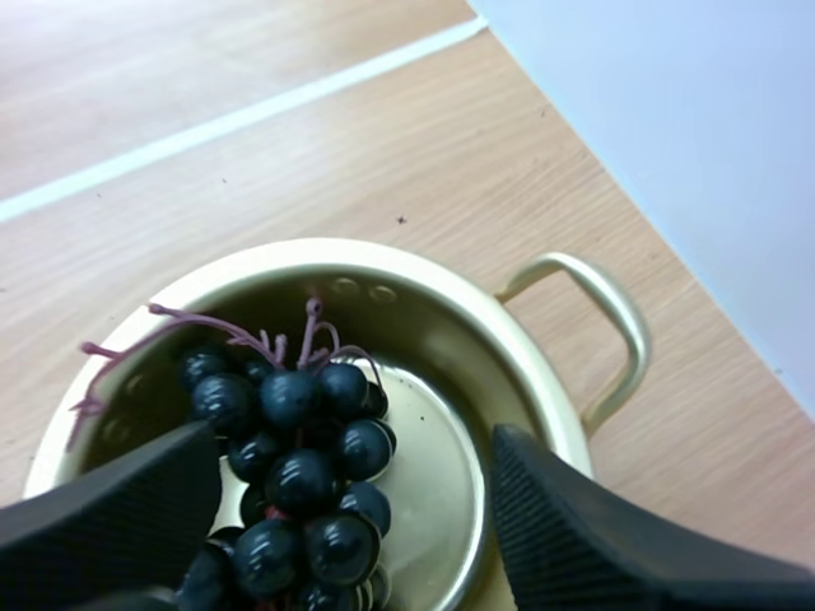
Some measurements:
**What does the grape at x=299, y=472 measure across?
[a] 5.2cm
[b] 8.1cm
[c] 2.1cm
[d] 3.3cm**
[c]

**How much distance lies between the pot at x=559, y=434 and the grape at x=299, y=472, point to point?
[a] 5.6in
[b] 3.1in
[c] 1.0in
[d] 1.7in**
[b]

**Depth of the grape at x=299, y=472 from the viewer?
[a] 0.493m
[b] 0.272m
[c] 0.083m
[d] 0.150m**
[d]

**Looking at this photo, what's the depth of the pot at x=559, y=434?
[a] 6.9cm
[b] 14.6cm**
[b]

